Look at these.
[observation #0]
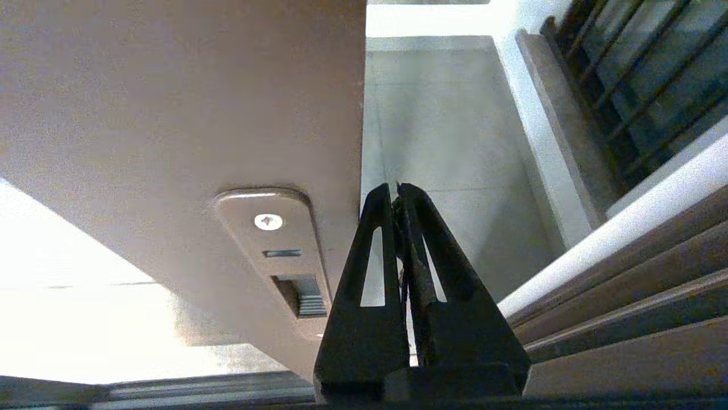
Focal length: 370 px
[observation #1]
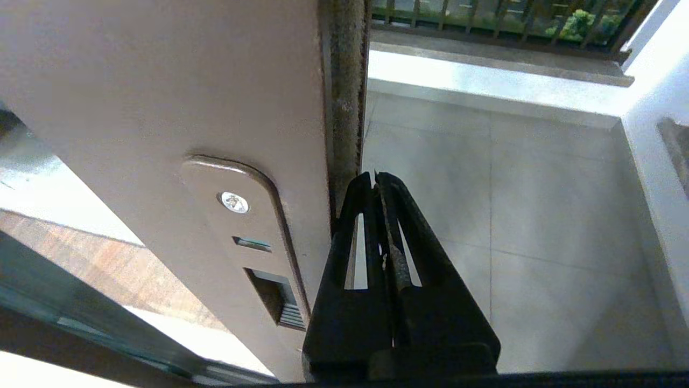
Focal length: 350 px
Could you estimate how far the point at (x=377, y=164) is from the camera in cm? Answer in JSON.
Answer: {"value_cm": 162.3}
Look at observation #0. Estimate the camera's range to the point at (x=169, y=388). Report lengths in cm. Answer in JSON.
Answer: {"value_cm": 102.7}
